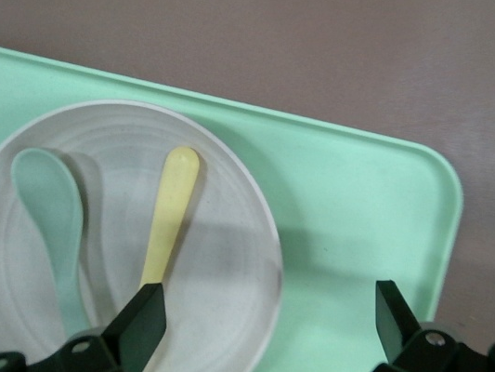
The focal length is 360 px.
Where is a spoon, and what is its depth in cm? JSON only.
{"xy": [182, 163], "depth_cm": 21.5}
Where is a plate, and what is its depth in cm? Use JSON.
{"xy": [223, 284], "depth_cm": 23.1}
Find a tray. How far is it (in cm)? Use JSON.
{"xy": [365, 205], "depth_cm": 22.4}
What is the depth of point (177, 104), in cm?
23.1
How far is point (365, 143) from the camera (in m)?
0.223
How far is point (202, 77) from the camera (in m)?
0.231
